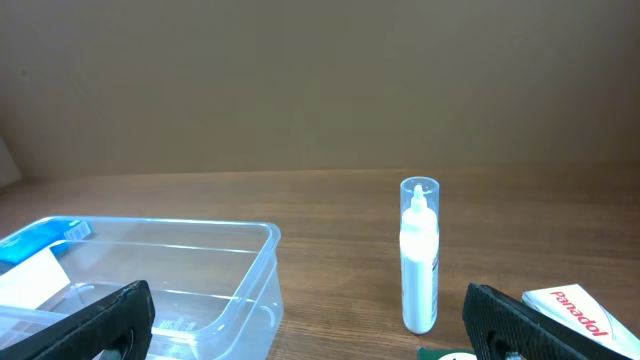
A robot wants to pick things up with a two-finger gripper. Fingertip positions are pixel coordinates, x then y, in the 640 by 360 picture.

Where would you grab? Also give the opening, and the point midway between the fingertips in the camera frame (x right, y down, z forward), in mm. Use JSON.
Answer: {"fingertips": [[374, 217], [466, 222]], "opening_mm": 72, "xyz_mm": [83, 34, 265]}

